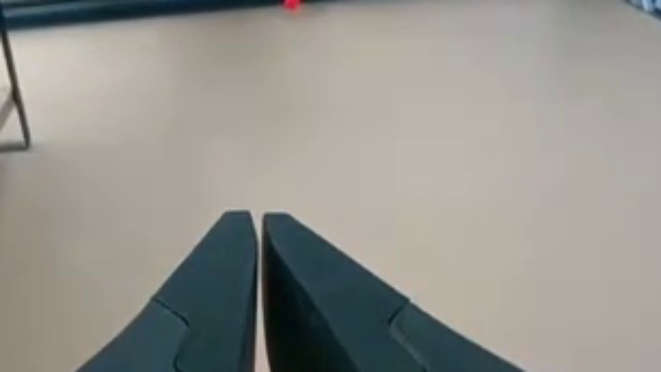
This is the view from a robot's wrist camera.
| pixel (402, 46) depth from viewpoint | 23.5 inches |
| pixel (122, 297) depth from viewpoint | 12.5 inches |
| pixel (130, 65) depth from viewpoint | 22.4 inches |
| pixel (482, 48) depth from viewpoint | 23.6 inches |
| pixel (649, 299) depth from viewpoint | 13.6 inches |
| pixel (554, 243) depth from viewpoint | 14.9 inches |
